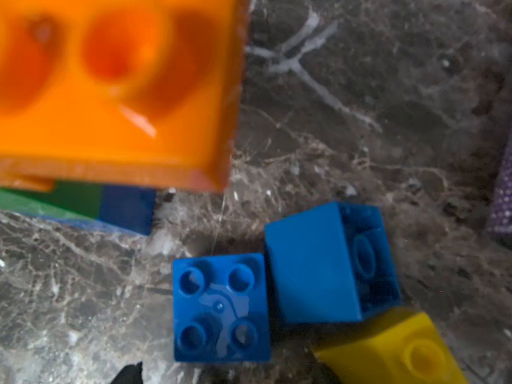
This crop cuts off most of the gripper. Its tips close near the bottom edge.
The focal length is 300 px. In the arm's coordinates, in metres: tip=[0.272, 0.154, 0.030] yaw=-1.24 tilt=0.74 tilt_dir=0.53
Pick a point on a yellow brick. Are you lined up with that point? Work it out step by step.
Yellow brick: pixel (412, 383)
Spot straight below the gripper: (233, 364)
Gap right in the picture ≈ 0.052 m
Gap up in the picture ≈ 0.003 m
Picture right, in the arm's axes = (cos(yaw), sin(yaw)) = (cos(-1.24), sin(-1.24)) = (0.325, -0.946)
Picture up, in the arm's axes = (-sin(yaw), cos(yaw)) = (0.946, 0.325)
Move = gap right × picture right + gap up × picture up = 0.052 × (0.325, -0.946) + 0.003 × (0.946, 0.325) = (0.020, -0.048) m
Target = tip + move = (0.272, 0.154) + (0.020, -0.048) = (0.292, 0.106) m
Distance to move = √(0.020² + (-0.048)²) = 0.052 m
Lined up (within 0.02 m)? 0.052 ≥ 0.02, so no
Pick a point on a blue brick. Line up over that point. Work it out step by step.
Blue brick: pixel (219, 307)
Spot straight below the gripper: (233, 364)
Gap right in the picture ≈ -0.001 m
Gap up in the picture ≈ 0.019 m
Picture right, in the arm's axes = (cos(yaw), sin(yaw)) = (cos(-1.24), sin(-1.24)) = (0.325, -0.946)
Picture up, in the arm's axes = (-sin(yaw), cos(yaw)) = (0.946, 0.325)
Move = gap right × picture right + gap up × picture up = -0.001 × (0.325, -0.946) + 0.019 × (0.946, 0.325) = (0.018, 0.007) m
Target = tip + move = (0.272, 0.154) + (0.018, 0.007) = (0.290, 0.161) m
Distance to move = √(0.018² + 0.007²) = 0.019 m
Lined up already (within 0.02 m)? 0.019 < 0.02, so yes
